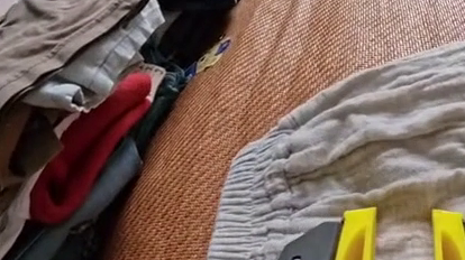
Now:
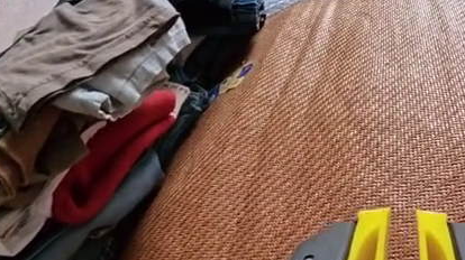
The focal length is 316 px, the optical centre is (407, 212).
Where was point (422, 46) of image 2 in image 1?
[410, 21]
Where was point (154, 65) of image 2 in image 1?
[127, 49]
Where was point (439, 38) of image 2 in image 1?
[427, 13]
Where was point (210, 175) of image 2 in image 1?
[190, 162]
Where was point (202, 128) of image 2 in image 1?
[180, 110]
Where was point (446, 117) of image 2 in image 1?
hidden
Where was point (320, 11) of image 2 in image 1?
out of view
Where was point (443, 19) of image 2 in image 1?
out of view
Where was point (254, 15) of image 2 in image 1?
out of view
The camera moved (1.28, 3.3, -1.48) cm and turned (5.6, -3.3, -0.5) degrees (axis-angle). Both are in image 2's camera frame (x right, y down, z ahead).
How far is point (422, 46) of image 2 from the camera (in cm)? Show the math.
Match in image 1: (410, 21)
Lens distortion: too large to triangulate
Depth by eye ≈ 83.3 cm
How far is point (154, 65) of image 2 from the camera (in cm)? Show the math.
Match in image 1: (127, 49)
Lens distortion: too large to triangulate
Depth by eye ≈ 55.9 cm
